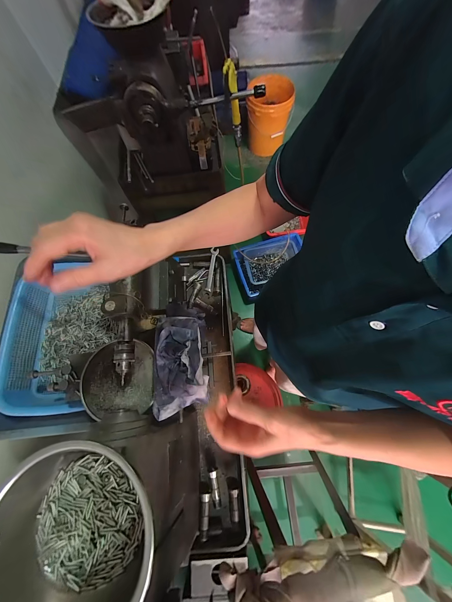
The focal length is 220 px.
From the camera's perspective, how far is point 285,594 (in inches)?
11.17

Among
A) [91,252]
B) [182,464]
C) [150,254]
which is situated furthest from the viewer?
[182,464]

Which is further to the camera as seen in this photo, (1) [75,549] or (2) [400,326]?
(1) [75,549]

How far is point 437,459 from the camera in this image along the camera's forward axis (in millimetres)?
247

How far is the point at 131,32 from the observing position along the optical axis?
51.3 centimetres

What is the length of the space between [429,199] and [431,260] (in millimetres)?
35

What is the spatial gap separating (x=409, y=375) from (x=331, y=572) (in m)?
0.329

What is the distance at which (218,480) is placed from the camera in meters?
0.510

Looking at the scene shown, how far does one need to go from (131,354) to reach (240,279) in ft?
3.416

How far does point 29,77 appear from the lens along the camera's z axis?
87.1 cm

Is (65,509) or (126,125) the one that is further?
(126,125)

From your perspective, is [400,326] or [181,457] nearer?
[400,326]

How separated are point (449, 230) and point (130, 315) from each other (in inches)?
16.10

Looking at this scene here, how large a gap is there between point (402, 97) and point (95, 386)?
53.7 centimetres

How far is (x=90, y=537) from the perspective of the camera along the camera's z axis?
26.3 cm

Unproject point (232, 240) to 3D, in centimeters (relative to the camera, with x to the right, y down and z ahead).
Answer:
(1.1, -9.4, 34.3)

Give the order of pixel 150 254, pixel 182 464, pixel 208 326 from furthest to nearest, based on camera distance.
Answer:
1. pixel 208 326
2. pixel 182 464
3. pixel 150 254

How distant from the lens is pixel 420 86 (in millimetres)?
133

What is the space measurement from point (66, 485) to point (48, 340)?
0.409 meters

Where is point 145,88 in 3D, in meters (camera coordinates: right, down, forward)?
(-0.195, -0.514, 0.545)

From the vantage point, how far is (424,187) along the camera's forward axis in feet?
0.409

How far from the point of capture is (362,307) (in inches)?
7.31

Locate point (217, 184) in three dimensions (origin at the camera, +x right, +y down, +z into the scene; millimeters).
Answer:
(-31, -434, 831)
